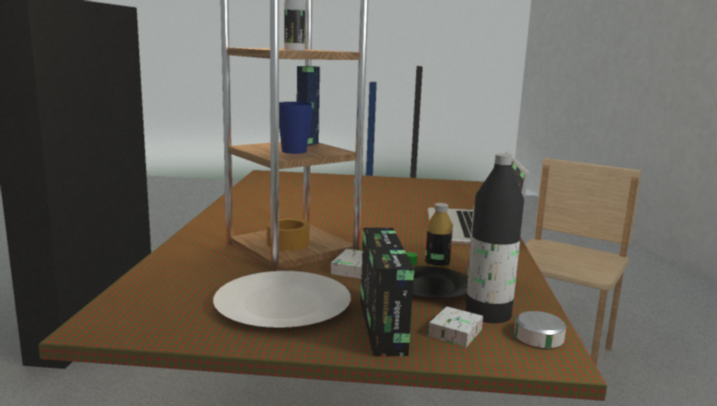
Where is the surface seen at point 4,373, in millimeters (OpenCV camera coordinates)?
(-1429, 688, 2423)

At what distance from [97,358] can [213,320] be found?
0.199m

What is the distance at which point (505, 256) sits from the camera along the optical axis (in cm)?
108.6

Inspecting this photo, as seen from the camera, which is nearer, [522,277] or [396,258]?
[396,258]

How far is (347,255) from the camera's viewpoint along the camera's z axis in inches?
53.92

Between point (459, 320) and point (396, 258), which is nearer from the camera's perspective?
point (396, 258)

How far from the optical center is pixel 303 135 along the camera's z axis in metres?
1.366

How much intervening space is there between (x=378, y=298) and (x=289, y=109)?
553mm

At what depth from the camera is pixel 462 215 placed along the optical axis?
5.839ft

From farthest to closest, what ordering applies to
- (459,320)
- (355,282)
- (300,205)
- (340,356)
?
(300,205) > (355,282) > (459,320) > (340,356)

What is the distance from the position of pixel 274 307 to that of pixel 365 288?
0.184 metres

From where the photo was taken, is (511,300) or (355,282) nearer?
(511,300)

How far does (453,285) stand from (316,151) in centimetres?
44.1

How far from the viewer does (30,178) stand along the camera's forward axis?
2.262 m

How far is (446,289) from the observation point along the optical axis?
1.256 metres

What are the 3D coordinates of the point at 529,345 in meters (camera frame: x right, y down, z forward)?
(0.295, 0.246, 1.034)

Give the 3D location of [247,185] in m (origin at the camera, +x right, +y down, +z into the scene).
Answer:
(-0.390, -0.061, 2.102)

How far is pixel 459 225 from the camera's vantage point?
168.2cm

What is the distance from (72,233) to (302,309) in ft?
5.585

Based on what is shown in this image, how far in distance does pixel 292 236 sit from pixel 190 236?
30.8cm

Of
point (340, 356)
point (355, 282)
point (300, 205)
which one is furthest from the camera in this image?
point (300, 205)

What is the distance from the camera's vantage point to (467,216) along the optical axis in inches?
69.86

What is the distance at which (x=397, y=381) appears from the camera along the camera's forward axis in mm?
955
